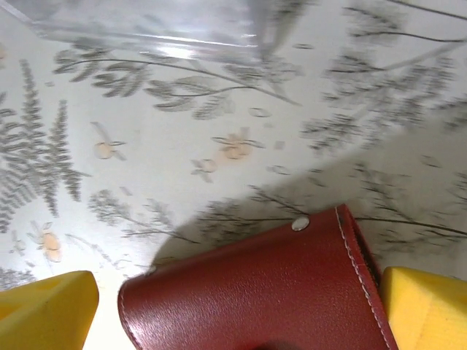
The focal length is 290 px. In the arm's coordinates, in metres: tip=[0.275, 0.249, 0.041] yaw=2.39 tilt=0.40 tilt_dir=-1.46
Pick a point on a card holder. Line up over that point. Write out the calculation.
Card holder: at (255, 292)
Spot straight below the gripper: (244, 274)
Gap right in the picture ≈ 0.005 m
Gap up in the picture ≈ -0.005 m
Picture right, in the arm's axes = (cos(yaw), sin(yaw)) = (cos(2.39), sin(2.39)) = (-0.731, 0.683)
Picture up, in the arm's axes = (-sin(yaw), cos(yaw)) = (-0.683, -0.731)
Move = gap right · picture right + gap up · picture up = 0.005 · (-0.731, 0.683) + (-0.005) · (-0.683, -0.731) = (0.000, 0.007) m
Target = tip + move = (0.275, 0.249) + (0.000, 0.007) = (0.275, 0.256) m
Length of the move = √(0.000² + 0.007²) = 0.007 m
Already lined up (within 0.02 m)? 0.007 < 0.02, so yes
